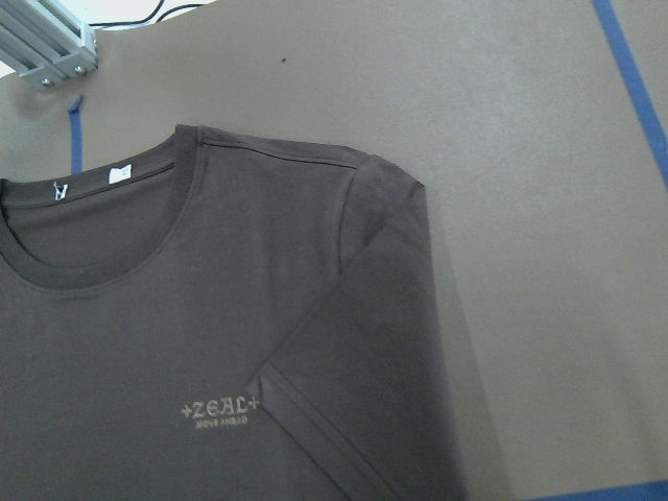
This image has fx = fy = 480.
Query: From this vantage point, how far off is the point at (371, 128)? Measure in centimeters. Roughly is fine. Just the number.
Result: 33
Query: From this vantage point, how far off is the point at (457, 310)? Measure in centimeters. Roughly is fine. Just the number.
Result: 29
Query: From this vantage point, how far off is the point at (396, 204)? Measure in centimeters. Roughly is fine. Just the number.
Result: 31
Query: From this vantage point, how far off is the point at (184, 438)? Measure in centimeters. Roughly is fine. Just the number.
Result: 31
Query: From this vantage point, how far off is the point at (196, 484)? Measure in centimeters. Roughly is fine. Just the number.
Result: 30
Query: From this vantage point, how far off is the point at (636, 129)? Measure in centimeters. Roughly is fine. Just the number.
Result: 29
